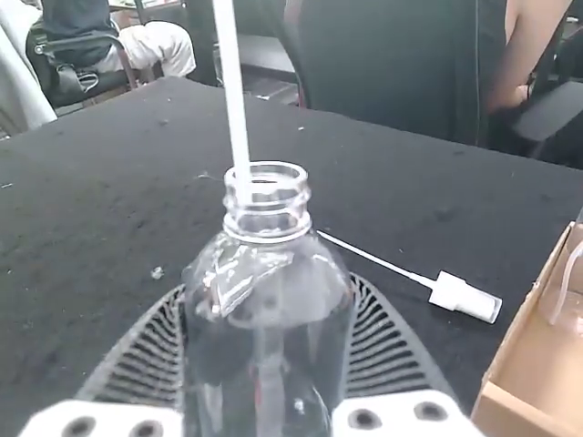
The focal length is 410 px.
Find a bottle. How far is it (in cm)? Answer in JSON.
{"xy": [270, 298], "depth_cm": 9.9}
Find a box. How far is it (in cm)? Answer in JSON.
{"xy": [531, 391], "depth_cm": 22.9}
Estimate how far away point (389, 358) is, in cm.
9.2
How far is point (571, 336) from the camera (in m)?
0.252
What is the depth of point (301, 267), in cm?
10.1
